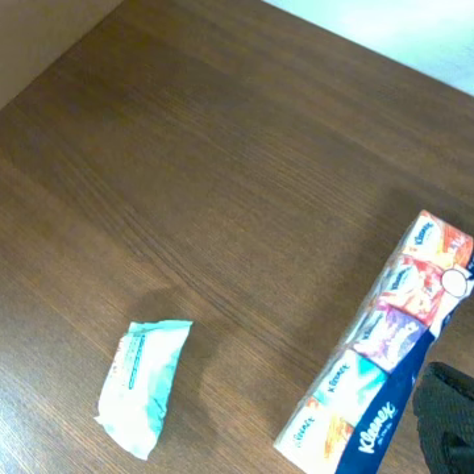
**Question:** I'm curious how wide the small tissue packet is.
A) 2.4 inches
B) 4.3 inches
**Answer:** A

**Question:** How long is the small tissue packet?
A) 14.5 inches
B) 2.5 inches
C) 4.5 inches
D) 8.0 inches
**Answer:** C

